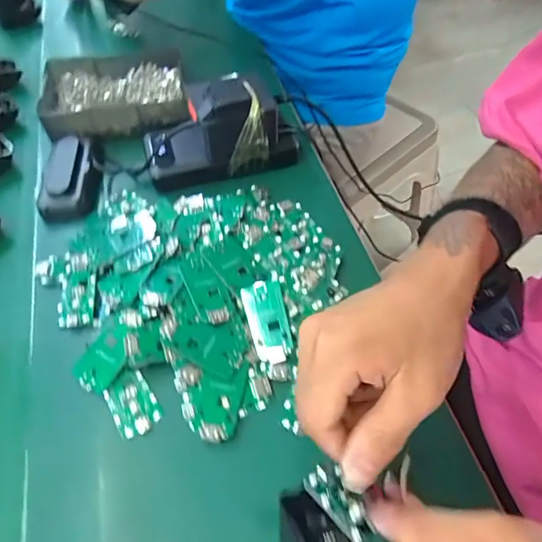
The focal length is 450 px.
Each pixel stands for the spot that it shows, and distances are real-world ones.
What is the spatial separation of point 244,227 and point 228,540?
26.8 centimetres

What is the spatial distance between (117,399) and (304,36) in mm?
530

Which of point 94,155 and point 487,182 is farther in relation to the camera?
point 94,155

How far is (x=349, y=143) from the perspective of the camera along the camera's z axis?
0.744 metres

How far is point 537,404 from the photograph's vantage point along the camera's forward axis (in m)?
0.384

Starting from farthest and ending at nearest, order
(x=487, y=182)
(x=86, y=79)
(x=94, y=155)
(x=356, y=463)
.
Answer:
(x=86, y=79)
(x=94, y=155)
(x=487, y=182)
(x=356, y=463)

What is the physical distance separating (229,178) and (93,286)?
0.176 m

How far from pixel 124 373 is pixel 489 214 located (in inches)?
11.39

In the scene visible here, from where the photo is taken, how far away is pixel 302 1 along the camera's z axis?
1.942 ft

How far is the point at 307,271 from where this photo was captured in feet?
1.257

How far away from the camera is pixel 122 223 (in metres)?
0.410

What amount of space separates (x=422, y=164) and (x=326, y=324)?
77.1 cm

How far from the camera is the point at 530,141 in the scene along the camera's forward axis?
346mm

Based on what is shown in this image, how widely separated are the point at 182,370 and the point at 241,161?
0.224m

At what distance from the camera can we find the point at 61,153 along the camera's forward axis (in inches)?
18.76

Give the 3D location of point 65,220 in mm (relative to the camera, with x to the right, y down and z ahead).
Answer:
(-201, -49, 444)

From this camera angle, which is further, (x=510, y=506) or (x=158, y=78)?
(x=158, y=78)

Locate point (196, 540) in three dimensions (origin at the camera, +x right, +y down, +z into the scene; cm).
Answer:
(-6.2, 22.2, 37.3)

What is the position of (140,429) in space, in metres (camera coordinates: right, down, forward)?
(-0.092, 0.112, 0.319)

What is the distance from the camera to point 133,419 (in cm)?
32.5

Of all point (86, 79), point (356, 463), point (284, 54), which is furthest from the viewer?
point (284, 54)

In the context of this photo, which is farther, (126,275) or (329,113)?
(329,113)

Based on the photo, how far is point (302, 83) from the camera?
2.147 ft
